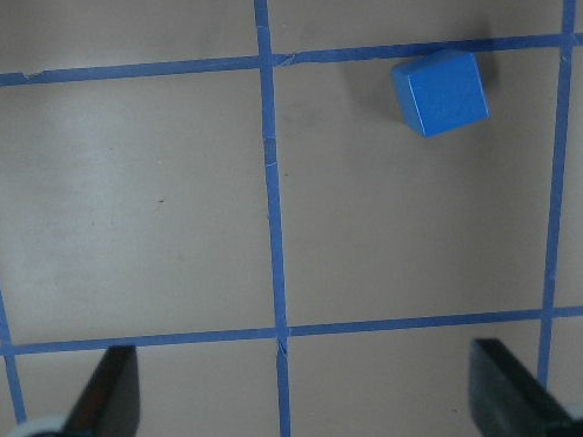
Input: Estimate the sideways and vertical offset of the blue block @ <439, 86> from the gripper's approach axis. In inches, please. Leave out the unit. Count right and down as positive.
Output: [4.5, -3.4]
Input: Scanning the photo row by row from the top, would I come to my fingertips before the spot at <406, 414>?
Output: yes
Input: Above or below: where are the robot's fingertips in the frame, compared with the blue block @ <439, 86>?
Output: below
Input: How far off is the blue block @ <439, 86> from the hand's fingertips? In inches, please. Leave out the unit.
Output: 10.8
